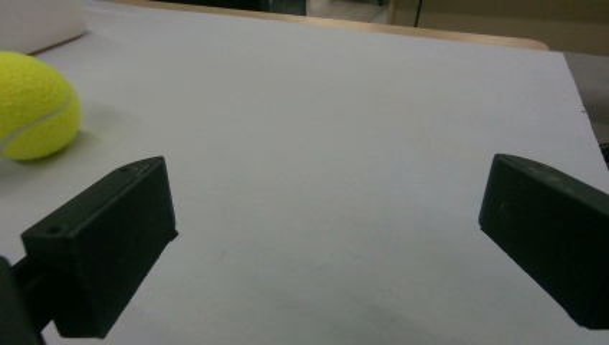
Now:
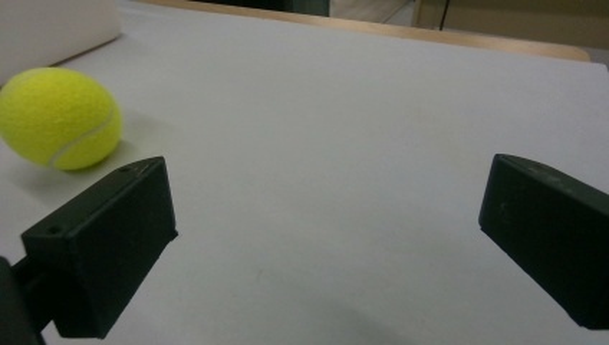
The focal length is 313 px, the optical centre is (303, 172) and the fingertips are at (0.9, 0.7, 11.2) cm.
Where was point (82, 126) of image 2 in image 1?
[34, 111]
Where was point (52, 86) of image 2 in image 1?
[1, 68]
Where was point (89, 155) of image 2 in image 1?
[44, 144]
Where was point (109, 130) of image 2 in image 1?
[67, 117]
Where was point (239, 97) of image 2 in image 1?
[210, 88]
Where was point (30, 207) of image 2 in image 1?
out of view
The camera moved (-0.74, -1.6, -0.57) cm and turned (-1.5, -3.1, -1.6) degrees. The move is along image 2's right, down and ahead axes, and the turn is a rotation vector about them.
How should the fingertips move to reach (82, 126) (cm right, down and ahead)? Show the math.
Match in image 1: (34, 111)
Lens distortion: small
With the camera's turn undone = (34, 111) rotated by (1.5, 3.1, 1.6) degrees = (63, 98)
Parallax in y = 98 - 126 = -28 px
Pixels from centre = 98 - 172 = -74 px
Depth = (focal length · move down - pixels from centre · move ahead) / parallax = (313 · (-1.6) - (-74) · (-0.57)) / (-28) = (-500.8 - 42.18) / (-28) = -542.98 / (-28) = 19.4 cm
Right of the camera ≈ -13.9 cm
Down from the camera ≈ -2.8 cm
From the fingertips = (right, down, depth) - fingertips = (-13.9, -2.8, 19.4) - (0.9, 0.7, 11.2) = (-14.8, -3.5, 8.2) cm
Is that point where the fingertips would close? no
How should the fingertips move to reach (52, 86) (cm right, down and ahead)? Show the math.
Match in image 1: (1, 68)
Lens distortion: small
With the camera's turn undone = (1, 68) rotated by (1.5, 3.1, 1.6) degrees = (33, 56)
Parallax in y = 56 - 86 = -30 px
Pixels from centre = 56 - 172 = -116 px
Depth = (focal length · move down - pixels from centre · move ahead) / parallax = (313 · (-1.6) - (-116) · (-0.57)) / (-30) = (-500.8 - 66.12) / (-30) = -566.92 / (-30) = 18.9 cm
Right of the camera = (x - centre x) · depth / focal length = (52 - 303) · 18.9 / 313 = -15.2 cm
Down from the camera = (y - centre y) · depth / focal length = (86 - 172) · 18.9 / 313 = -5.2 cm
From the fingertips = (right, down, depth) - fingertips = (-15.2, -5.2, 18.9) - (0.9, 0.7, 11.2) = (-16.1, -5.9, 7.7) cm
Is that point where the fingertips would close? no
